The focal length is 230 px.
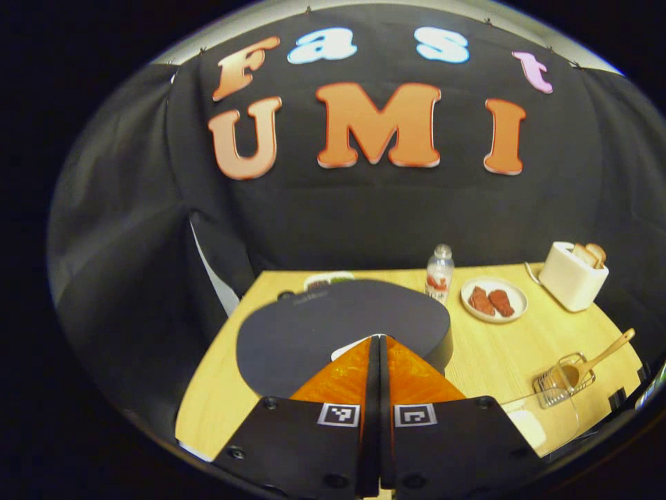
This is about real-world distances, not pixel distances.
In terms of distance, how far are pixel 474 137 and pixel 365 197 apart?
414mm

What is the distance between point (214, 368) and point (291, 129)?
2.560ft

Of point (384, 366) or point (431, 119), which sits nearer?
point (384, 366)

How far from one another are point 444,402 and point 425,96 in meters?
0.730

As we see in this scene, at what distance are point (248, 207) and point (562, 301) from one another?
1.140 meters

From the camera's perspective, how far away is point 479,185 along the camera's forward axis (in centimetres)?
56.4

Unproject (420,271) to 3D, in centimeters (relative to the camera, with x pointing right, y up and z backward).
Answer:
(30.1, -8.4, -71.8)

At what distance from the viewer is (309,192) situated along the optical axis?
2.329 feet

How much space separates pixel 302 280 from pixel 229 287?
0.537 m

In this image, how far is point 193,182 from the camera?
31.20 inches

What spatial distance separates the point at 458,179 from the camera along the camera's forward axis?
57.4 centimetres

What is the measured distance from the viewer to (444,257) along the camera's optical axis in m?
0.447

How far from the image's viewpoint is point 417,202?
2.109 feet

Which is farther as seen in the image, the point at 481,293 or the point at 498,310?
the point at 481,293

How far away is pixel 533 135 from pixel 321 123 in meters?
0.703

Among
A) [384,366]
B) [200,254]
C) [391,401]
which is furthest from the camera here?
[200,254]

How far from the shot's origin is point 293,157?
0.653m

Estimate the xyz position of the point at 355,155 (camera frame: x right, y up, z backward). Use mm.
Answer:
(56, 319, -604)

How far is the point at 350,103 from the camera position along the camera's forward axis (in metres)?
0.513

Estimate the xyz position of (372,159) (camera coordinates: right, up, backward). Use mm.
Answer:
(107, 305, -600)

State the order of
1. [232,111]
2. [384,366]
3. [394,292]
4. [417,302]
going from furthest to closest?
[232,111]
[394,292]
[417,302]
[384,366]

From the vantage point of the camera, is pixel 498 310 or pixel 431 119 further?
pixel 431 119

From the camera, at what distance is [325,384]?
0.088 meters
